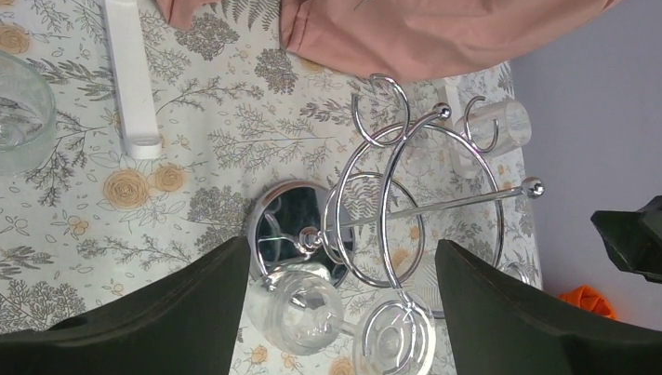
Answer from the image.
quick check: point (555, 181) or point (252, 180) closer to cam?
point (252, 180)
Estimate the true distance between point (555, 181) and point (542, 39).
18 in
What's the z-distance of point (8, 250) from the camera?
13 in
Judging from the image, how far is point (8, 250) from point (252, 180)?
9 in
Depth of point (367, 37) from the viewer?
21 in
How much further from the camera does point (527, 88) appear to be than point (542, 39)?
16 in
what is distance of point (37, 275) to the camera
14 in
